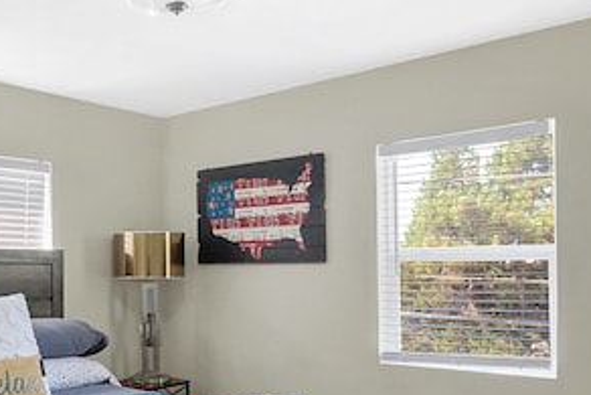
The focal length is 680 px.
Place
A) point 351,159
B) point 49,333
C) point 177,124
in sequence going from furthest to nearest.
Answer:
1. point 177,124
2. point 351,159
3. point 49,333

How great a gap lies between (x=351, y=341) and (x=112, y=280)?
5.19 feet

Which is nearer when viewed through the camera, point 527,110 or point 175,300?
point 527,110

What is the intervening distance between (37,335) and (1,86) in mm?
1493

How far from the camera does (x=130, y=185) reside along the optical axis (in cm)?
454

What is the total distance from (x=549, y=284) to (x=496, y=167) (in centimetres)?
61

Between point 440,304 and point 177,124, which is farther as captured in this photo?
point 177,124

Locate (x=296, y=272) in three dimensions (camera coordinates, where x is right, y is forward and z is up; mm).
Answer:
(-4, 4108, -449)

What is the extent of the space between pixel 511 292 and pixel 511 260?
156 millimetres

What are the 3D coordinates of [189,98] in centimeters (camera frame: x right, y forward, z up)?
(-68, 440, 62)

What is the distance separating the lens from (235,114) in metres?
4.49

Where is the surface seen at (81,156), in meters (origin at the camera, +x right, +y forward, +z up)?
(-1.35, 4.25, 0.26)

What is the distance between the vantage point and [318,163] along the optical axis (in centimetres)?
408

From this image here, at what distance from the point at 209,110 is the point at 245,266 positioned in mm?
1087

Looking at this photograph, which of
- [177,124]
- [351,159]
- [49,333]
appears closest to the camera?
[49,333]

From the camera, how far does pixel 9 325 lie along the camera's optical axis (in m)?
2.91

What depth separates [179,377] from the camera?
448 centimetres

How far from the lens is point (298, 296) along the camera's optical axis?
409 centimetres

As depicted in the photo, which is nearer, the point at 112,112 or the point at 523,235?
the point at 523,235

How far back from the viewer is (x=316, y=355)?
157 inches

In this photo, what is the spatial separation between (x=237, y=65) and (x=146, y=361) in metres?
1.97

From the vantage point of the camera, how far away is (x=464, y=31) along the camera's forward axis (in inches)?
137

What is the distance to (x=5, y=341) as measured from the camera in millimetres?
2806
